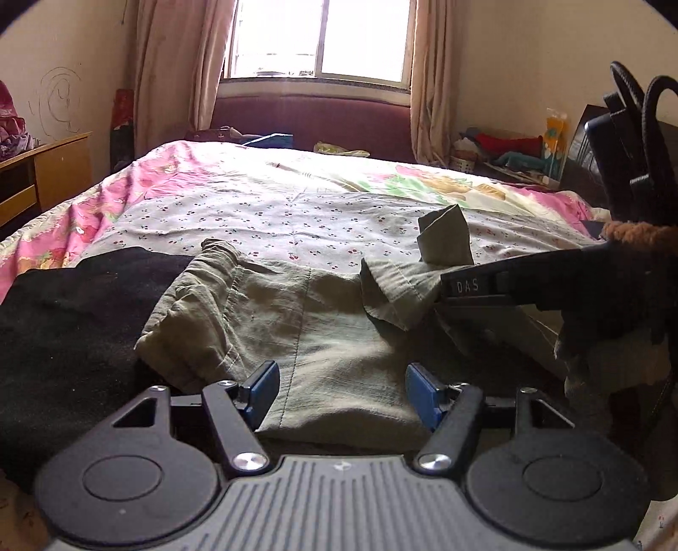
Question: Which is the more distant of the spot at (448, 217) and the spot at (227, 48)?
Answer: The spot at (227, 48)

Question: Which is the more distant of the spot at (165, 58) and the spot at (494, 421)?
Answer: The spot at (165, 58)

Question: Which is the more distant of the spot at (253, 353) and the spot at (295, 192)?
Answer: The spot at (295, 192)

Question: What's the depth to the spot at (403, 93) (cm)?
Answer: Approx. 192.0 cm

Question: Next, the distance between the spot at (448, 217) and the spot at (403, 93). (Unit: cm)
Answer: Approx. 224.0 cm

